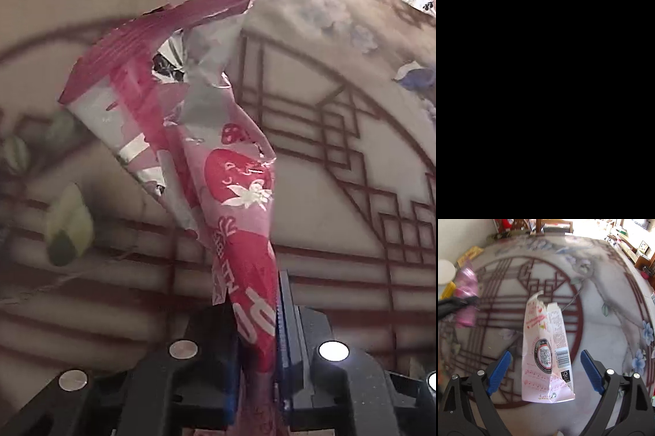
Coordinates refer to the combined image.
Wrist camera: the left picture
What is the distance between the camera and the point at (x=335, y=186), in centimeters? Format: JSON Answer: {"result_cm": 21.0}
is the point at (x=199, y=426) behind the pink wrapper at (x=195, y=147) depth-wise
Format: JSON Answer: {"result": false}
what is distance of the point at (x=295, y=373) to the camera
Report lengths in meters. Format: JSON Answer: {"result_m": 0.074}
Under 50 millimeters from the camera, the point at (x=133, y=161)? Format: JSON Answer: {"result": false}
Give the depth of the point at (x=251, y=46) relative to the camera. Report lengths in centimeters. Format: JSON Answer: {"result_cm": 24.4}
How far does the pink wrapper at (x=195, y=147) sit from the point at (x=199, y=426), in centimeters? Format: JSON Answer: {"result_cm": 7.0}
